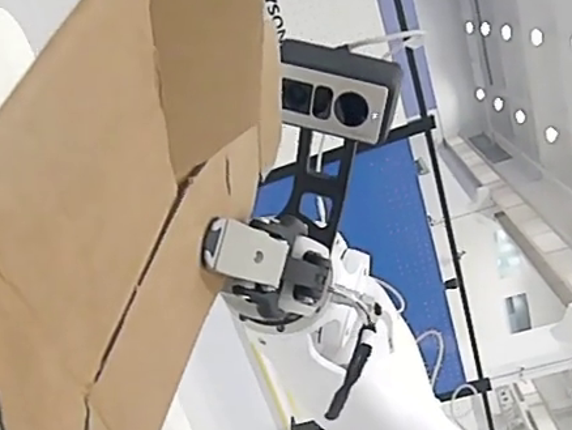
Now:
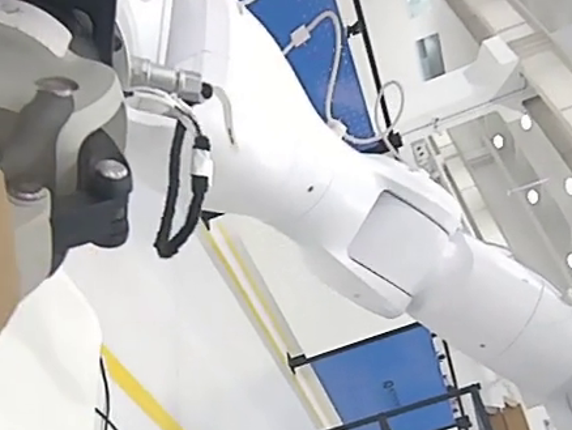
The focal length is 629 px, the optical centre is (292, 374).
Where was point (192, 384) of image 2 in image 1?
out of view
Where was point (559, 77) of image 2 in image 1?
out of view
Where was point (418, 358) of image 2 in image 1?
out of view
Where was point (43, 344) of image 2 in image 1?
out of view
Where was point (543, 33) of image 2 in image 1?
out of view
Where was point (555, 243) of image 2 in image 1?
out of view
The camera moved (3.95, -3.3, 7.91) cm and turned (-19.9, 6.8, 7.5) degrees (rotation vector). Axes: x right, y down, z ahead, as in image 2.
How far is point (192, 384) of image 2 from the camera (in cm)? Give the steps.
Same point in image 1: out of view, so can't triangulate
Depth by eye ≈ 262.5 cm
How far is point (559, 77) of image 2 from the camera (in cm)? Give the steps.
Same point in image 1: out of view, so can't triangulate
Depth by eye ≈ 515.0 cm
